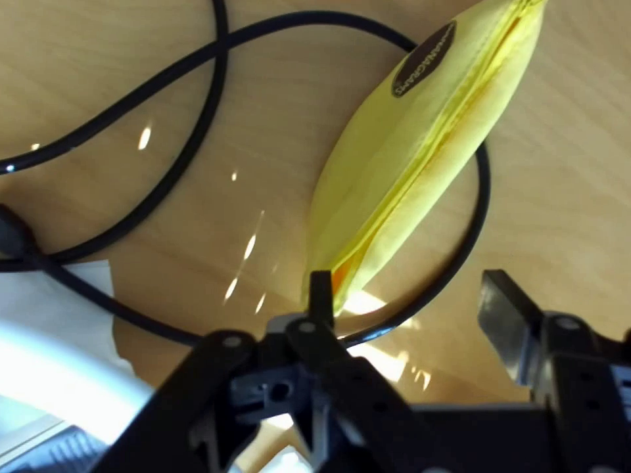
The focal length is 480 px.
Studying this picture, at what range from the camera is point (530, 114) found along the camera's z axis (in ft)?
1.106

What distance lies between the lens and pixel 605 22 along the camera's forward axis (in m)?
0.351

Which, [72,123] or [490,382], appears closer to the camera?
[72,123]

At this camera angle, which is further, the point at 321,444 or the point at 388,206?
the point at 388,206

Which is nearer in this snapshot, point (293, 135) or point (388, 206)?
point (388, 206)

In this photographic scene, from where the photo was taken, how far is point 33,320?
0.828ft

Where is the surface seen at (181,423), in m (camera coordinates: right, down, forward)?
(-0.025, 0.034, 0.089)

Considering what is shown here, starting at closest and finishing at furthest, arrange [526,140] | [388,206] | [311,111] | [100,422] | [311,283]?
[100,422], [311,283], [388,206], [311,111], [526,140]

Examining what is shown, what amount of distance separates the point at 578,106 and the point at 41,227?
361 mm

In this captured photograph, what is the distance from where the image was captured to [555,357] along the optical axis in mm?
105

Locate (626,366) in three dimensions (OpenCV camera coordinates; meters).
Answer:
(0.073, 0.031, 0.113)

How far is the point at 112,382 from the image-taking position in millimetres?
131

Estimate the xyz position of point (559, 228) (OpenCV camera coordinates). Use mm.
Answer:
(173, -5, 339)

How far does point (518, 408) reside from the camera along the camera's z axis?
95 millimetres

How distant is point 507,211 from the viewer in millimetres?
331

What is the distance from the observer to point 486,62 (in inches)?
7.10

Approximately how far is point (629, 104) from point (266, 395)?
0.366 metres

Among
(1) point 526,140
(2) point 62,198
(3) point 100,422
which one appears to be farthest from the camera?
(1) point 526,140

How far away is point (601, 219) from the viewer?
0.345 meters

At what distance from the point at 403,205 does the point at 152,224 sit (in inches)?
6.33

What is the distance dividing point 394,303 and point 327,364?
22.0 cm

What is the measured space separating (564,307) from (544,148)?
0.113m

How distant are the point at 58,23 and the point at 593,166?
0.360m
